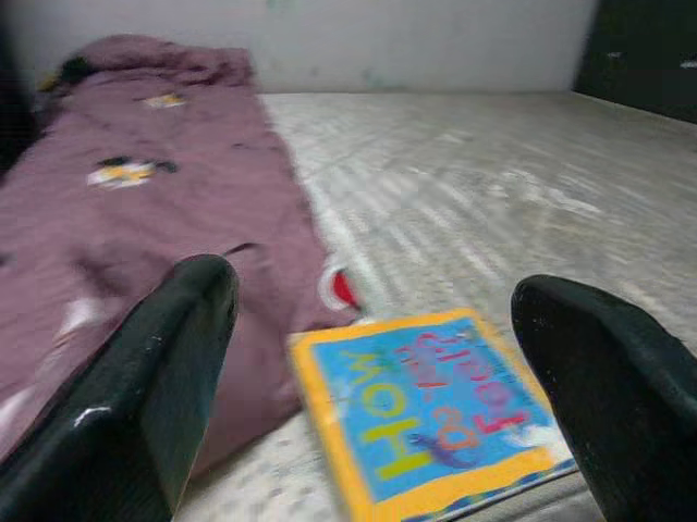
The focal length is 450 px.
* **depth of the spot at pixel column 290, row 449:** 12.1 inches
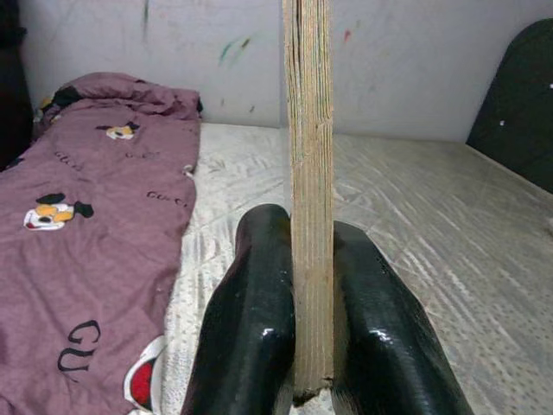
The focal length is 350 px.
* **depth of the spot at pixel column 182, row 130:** 46.2 inches
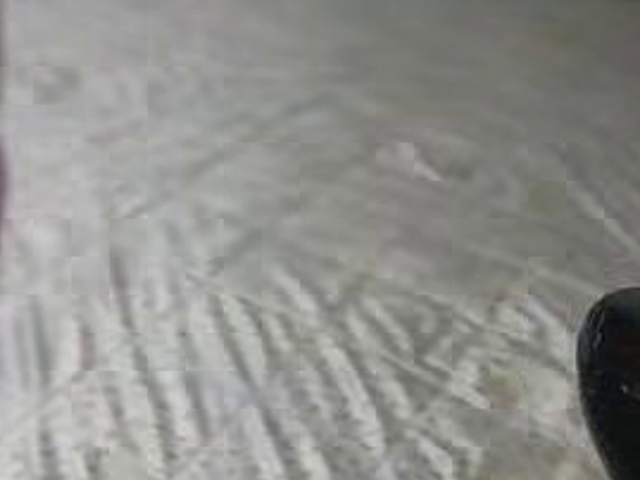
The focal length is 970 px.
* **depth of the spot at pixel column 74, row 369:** 24.5 inches
